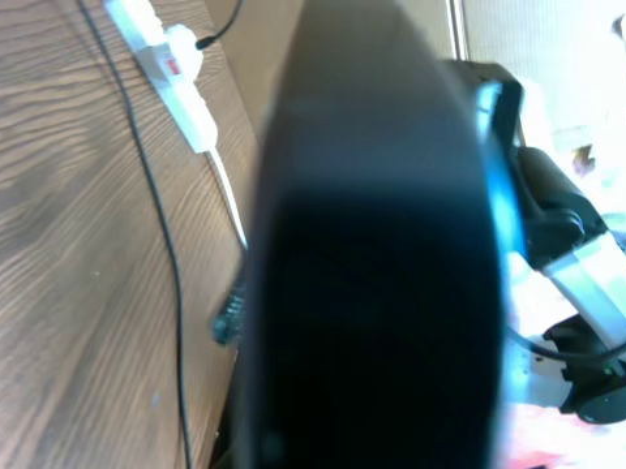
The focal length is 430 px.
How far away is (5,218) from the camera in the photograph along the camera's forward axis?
0.846ft

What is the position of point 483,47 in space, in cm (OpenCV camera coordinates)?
(32.4, -35.7, 80.6)

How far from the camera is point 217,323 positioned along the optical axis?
0.252 meters

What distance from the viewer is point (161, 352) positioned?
0.380 meters

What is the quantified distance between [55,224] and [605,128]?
39.58 inches

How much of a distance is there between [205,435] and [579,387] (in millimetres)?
370

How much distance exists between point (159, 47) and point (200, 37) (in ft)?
0.886

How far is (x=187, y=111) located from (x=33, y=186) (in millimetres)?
265

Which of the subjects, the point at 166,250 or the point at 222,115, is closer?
the point at 166,250

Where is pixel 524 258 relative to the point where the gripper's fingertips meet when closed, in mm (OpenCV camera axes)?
(146, -17, 193)

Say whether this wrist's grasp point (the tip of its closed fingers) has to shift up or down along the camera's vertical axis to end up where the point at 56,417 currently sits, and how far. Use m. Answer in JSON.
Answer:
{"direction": "down", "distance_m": 0.080}

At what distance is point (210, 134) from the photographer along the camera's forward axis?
56.3 centimetres

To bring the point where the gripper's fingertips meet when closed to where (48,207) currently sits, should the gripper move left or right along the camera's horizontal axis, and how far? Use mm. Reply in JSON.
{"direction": "left", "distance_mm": 183}

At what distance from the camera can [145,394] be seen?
34.6 centimetres

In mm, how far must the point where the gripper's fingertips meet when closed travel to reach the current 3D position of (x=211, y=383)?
398

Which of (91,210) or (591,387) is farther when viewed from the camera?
(591,387)

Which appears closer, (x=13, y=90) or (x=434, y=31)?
(x=13, y=90)

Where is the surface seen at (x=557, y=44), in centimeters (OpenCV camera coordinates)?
(46.5, -36.1, 80.2)

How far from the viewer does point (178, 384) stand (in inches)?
15.55

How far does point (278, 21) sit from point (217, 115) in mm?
244

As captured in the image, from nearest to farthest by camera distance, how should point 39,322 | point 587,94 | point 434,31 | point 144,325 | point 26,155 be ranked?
point 39,322
point 26,155
point 144,325
point 434,31
point 587,94

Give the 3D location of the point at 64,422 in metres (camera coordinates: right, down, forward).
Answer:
(-0.156, 0.119, 0.263)

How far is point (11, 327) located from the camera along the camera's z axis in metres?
0.244

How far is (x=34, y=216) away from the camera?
0.919 ft

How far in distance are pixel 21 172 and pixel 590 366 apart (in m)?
0.508

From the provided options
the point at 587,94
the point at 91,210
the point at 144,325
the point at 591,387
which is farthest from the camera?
the point at 587,94

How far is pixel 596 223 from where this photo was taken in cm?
29.6
